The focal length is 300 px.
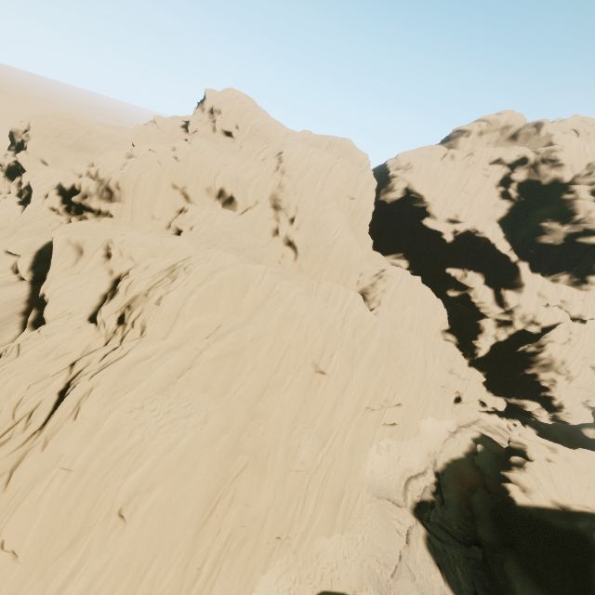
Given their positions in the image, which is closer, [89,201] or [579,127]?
[89,201]

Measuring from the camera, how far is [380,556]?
22875mm

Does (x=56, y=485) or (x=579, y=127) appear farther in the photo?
(x=579, y=127)

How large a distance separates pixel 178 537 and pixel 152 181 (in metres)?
31.7

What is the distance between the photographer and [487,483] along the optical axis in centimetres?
3100

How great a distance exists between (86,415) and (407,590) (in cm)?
2497

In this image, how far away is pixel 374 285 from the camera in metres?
39.6

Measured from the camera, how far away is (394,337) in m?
33.0

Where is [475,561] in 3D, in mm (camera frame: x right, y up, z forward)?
(14839, -21968, 24797)

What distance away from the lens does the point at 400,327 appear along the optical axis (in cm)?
3519

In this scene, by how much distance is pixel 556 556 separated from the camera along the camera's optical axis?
23.1 metres

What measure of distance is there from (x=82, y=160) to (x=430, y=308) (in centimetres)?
5704

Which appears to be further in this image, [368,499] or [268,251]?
[268,251]

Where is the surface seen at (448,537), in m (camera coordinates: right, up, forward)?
(13.17, -20.95, 25.94)

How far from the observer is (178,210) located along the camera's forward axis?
112 ft

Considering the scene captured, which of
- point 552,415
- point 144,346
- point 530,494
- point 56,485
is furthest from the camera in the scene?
point 552,415

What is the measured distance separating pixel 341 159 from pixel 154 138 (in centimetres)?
2705

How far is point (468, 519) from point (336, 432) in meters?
16.6

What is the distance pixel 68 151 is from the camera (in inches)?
1827

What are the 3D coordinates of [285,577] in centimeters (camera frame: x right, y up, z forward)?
(-78, -1871, 1986)

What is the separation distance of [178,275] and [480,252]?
43.1 meters

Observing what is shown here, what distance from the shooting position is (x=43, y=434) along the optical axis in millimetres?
12836

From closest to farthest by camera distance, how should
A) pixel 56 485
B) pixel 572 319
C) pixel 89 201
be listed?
pixel 56 485, pixel 89 201, pixel 572 319
